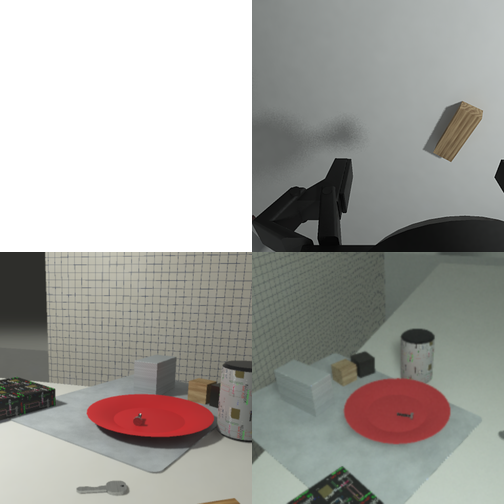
what is the distance from camera to point <283, 45> minus the distance to point <372, 52>
Use a full sentence.
=> Along the depth axis, point <283, 45> lies beyond point <372, 52> by 0.085 m.
Please verify whether the lens is less than 0.2 m from the block located at <458, 130>. Return a boolean.
=> False
I'd like the distance from the camera to point <472, 161>. Tell me briefly.
=> The z-distance from the camera to point <472, 161> is 0.387 m.
Report the point-to-point distance between the block located at <458, 130> and point <394, 45>. Use a full sentence.
=> Going straight from the block located at <458, 130> to point <394, 45> covers 0.175 m.
What depth would a depth sensor at the camera report for point <394, 45>? Use a full sentence.
=> From where the picture was taken, point <394, 45> is about 0.346 m away.
Distance from camera to point <290, 174> minus distance to point <279, 61>: what is it? Use a full sentence.
=> Along the optical axis, point <290, 174> is offset behind point <279, 61> by 0.246 m.
i need the depth for point <302, 105>
Tell me briefly.
=> From the lens, point <302, 105> is about 0.523 m away.
